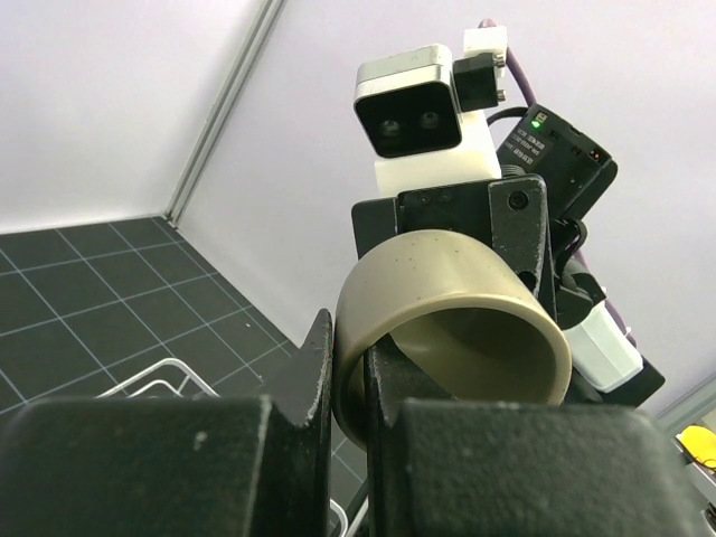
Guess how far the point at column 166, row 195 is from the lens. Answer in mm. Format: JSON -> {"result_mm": 993}
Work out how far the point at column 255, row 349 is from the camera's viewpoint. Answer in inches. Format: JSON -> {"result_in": 32.8}
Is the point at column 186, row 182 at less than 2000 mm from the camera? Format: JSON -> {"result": true}
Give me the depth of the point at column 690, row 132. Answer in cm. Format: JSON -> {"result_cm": 65.2}
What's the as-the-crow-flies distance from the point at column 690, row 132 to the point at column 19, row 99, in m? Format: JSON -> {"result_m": 0.976}
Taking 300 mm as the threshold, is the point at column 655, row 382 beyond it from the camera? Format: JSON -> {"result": true}
